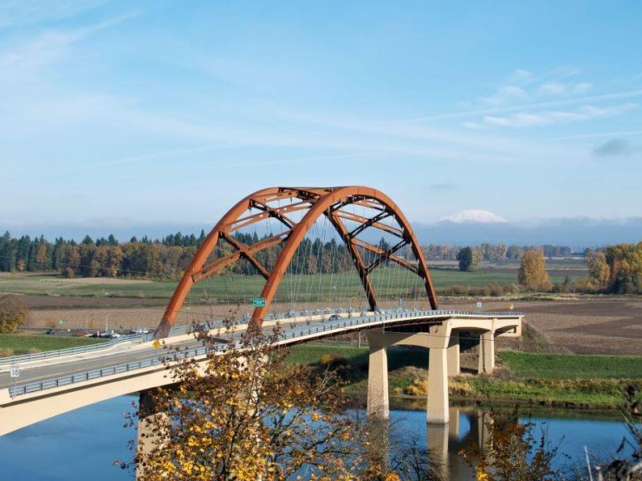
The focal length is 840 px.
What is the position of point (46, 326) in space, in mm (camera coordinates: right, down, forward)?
(-25338, 7958, 77118)

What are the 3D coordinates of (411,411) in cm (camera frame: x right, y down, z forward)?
(553, 1050, 5180)

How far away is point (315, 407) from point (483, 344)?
147 feet

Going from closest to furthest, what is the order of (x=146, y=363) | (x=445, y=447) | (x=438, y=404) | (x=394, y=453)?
(x=146, y=363) → (x=394, y=453) → (x=445, y=447) → (x=438, y=404)

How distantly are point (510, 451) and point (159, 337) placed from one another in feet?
66.6

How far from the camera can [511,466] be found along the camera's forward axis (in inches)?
621

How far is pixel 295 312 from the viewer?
4866cm

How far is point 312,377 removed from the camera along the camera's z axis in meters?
52.2

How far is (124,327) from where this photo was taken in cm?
7701

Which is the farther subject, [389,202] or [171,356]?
[389,202]

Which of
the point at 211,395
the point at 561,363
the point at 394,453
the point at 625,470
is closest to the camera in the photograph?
the point at 625,470

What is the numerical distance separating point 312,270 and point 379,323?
11.1 meters

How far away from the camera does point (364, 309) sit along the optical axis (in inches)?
2207

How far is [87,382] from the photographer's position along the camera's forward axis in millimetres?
23952

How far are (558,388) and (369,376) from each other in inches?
578

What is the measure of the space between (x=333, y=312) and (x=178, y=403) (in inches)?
1428

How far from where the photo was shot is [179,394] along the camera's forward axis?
2157cm

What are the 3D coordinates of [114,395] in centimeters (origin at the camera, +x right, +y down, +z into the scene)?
(-630, 476, 2558)

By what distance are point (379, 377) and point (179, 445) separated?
35.7 metres

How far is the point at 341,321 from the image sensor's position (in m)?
45.0

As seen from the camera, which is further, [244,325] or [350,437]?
[244,325]

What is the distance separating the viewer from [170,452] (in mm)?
14522

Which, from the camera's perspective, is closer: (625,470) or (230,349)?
(625,470)
